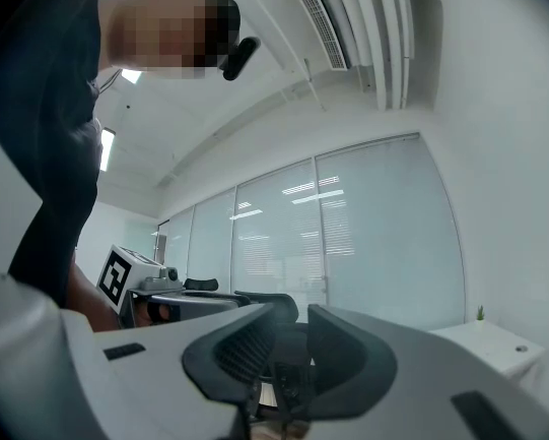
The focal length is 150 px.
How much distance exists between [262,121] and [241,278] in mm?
2218

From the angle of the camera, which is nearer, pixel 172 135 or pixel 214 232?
pixel 214 232

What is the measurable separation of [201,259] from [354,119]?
2.62 m

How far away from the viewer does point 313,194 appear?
1381 mm

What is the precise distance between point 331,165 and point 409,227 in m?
0.88

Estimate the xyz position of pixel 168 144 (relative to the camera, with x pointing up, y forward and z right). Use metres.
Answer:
(1.499, 2.616, -2.110)

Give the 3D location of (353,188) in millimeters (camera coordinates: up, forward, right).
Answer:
(277, 1192, 669)

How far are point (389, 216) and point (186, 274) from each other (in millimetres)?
2847

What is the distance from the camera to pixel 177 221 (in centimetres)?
300.3

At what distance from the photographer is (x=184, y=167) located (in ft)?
10.81

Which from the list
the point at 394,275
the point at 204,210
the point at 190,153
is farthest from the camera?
the point at 190,153

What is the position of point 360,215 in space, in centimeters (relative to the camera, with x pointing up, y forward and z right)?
(3.9, 110.4, 68.4)

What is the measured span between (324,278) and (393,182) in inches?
38.31

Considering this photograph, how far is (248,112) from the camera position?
213.0 centimetres

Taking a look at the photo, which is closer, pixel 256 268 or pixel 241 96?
pixel 256 268

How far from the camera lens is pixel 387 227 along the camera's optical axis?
970 mm

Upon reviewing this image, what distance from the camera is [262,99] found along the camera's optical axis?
1742 mm

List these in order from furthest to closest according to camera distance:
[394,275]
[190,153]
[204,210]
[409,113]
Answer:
1. [190,153]
2. [204,210]
3. [409,113]
4. [394,275]

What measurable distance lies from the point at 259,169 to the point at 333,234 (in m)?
1.21

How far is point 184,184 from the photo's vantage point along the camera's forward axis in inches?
126.14

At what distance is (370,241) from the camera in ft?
3.33

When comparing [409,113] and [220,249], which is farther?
[220,249]

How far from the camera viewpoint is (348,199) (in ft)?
3.92
